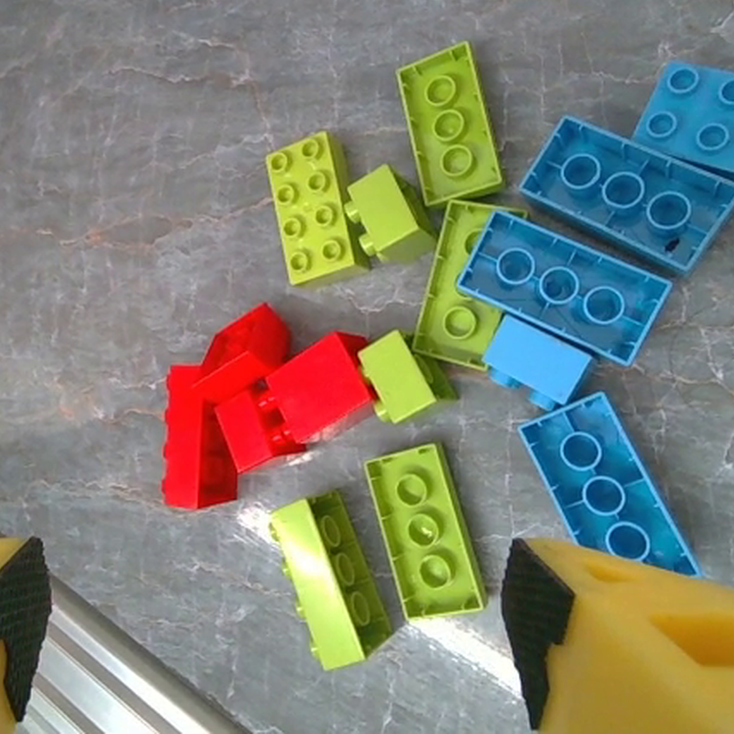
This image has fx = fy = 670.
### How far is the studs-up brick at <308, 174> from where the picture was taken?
30.1 centimetres.

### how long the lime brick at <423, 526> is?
6.4 centimetres.

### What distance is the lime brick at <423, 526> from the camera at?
26.9 centimetres.

